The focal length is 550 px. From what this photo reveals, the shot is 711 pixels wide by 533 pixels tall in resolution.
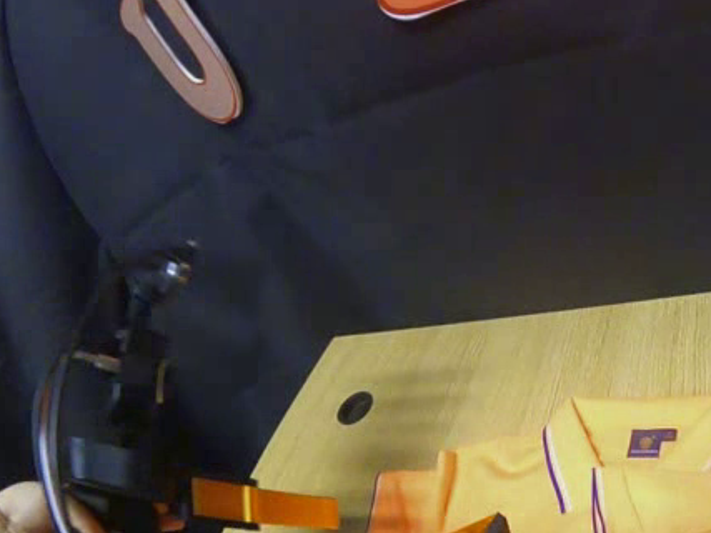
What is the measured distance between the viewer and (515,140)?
1.426ft

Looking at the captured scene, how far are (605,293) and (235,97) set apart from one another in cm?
47.5

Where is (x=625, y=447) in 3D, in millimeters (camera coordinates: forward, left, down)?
(360, -203, 166)

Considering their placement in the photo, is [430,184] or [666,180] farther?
[430,184]

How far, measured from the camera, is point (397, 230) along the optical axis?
58.6 cm

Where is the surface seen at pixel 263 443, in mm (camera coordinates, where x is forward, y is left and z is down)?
(982, 205, 361)

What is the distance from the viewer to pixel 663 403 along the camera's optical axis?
36.5 cm

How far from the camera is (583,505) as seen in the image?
32.9cm

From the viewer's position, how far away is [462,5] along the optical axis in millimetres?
369

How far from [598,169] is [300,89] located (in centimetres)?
30.2

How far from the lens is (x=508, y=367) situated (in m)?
0.538

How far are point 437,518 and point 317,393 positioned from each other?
32.6 centimetres

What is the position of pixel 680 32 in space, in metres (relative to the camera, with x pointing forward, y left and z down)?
(0.293, -0.203, -0.196)

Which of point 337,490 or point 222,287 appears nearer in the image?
point 337,490

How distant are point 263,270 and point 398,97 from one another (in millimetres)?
357

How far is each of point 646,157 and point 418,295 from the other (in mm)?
344

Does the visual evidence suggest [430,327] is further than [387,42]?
Yes

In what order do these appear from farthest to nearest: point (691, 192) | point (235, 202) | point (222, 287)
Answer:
point (222, 287)
point (235, 202)
point (691, 192)

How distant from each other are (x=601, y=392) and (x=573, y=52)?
334 mm

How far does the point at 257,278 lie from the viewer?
74.8 centimetres

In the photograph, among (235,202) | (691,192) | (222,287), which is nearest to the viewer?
(691,192)

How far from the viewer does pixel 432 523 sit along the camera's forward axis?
41.7 centimetres

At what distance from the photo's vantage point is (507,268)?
21.85 inches
